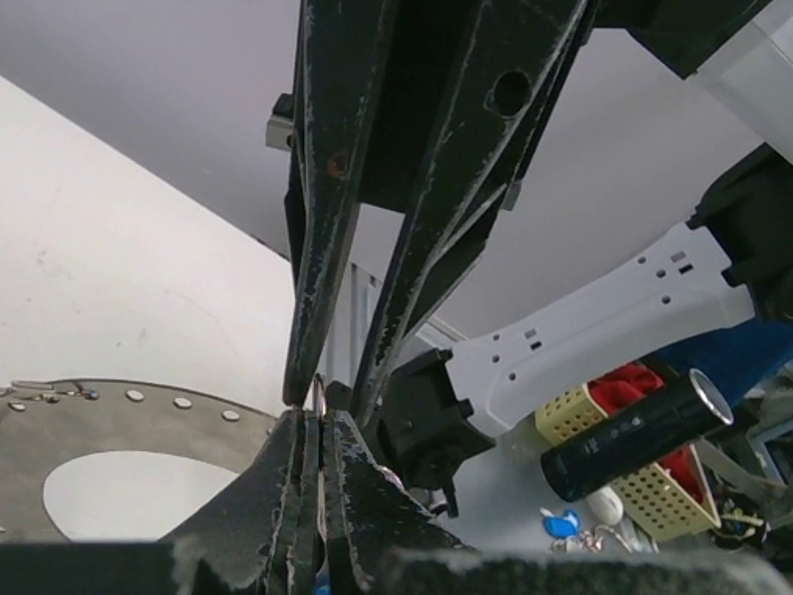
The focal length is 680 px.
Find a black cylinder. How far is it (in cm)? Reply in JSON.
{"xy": [681, 413], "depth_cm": 72.8}
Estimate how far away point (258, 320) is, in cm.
63.3
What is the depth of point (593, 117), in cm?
68.6
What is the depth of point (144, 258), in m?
0.582
